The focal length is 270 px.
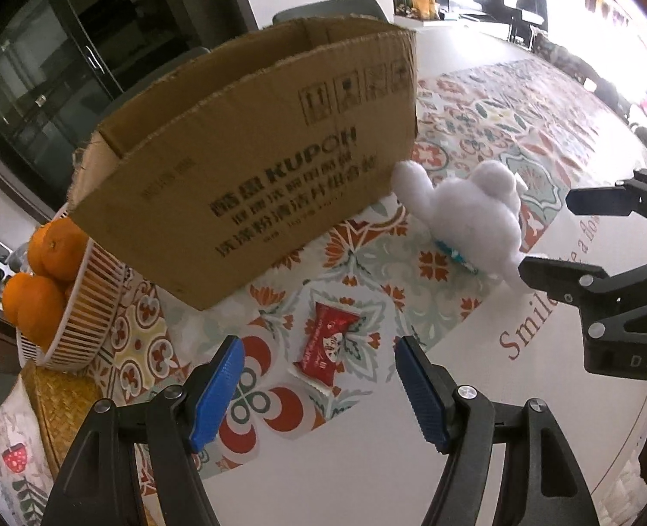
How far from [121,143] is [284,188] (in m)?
0.179

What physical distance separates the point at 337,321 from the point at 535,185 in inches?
10.72

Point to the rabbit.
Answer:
[469,216]

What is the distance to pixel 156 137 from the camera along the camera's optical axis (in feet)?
0.304

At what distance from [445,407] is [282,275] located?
17.6cm

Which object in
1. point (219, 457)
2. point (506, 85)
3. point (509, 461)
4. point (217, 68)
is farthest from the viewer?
point (506, 85)

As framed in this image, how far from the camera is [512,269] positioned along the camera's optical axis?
6.13 inches

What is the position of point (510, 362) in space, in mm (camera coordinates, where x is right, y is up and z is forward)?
(146, -76, 159)

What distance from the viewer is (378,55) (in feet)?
0.379

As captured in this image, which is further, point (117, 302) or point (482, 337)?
point (117, 302)

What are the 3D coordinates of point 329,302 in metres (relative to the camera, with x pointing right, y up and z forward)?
(0.005, -0.031, 0.206)

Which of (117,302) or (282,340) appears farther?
(117,302)

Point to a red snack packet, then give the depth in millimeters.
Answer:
[325, 350], 173 millimeters

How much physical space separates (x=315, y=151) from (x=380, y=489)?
23.5 centimetres

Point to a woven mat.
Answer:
(58, 406)

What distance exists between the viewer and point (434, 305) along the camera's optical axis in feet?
0.626

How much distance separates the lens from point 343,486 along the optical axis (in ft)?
0.463

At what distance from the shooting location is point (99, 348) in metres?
0.222

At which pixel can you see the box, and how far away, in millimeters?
[253, 167], 138 millimeters

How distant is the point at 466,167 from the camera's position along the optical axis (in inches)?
9.68

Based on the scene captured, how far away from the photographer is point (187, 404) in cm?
6.8
